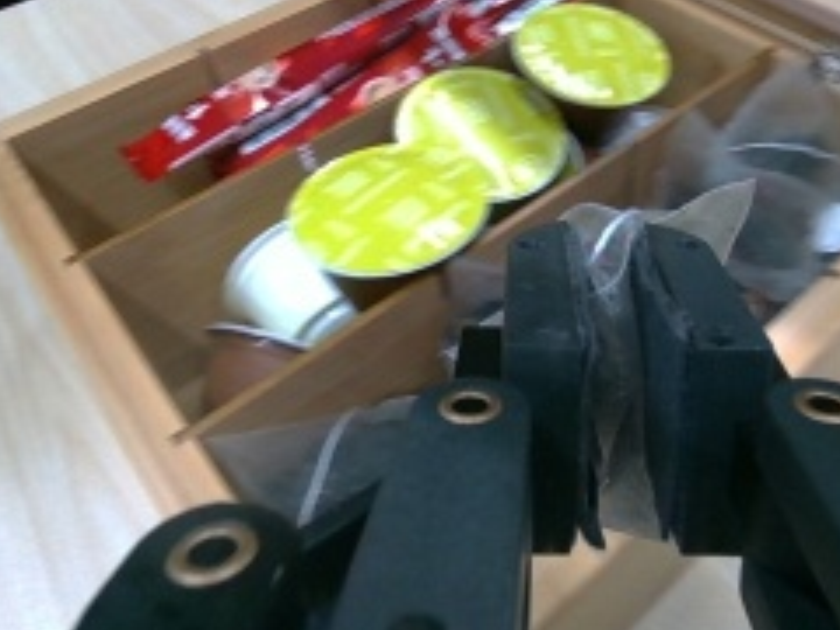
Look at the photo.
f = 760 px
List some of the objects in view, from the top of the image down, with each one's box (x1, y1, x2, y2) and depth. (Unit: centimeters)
- yellow-green lidded cup: [511, 4, 672, 108]; 25.4 cm
- yellow-green lidded cup: [396, 66, 567, 203]; 24.0 cm
- yellow-green lidded cup: [287, 144, 490, 280]; 19.8 cm
- white cup: [224, 224, 357, 346]; 22.2 cm

